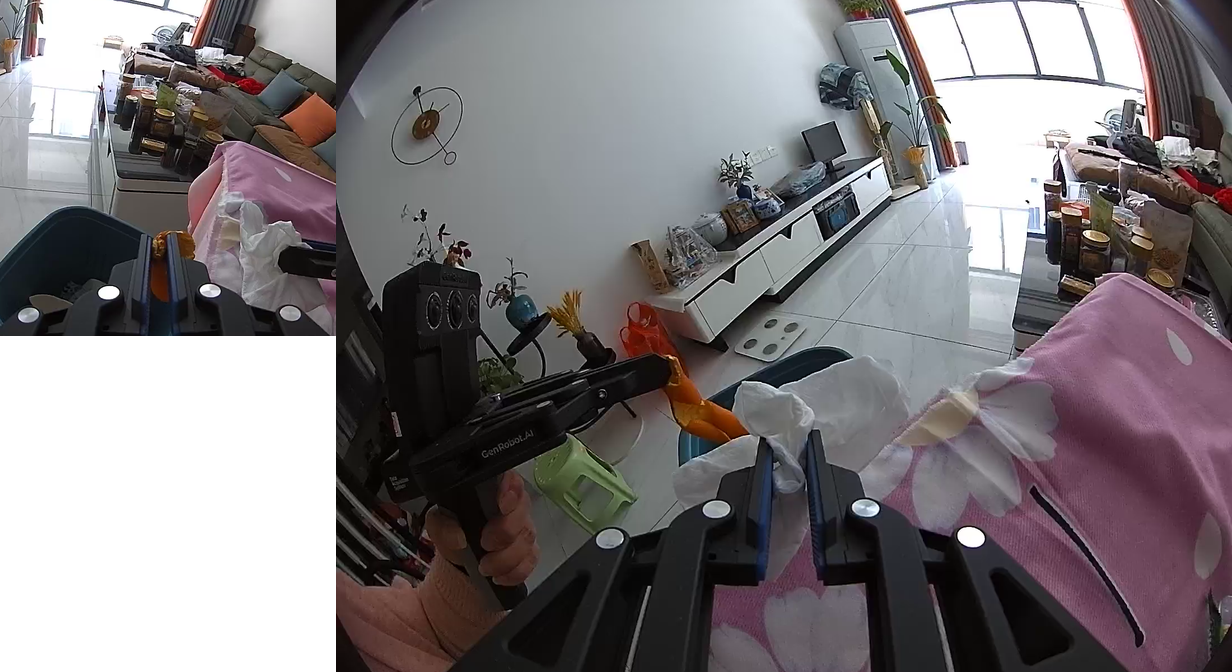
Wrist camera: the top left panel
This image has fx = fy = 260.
1. The teal bin at pixel (52, 240) — depth?
0.283 m
2. Pixel (63, 186) — depth?
1.293 m
3. Pixel (166, 124) — depth?
1.071 m
4. Pixel (32, 66) — depth?
2.733 m
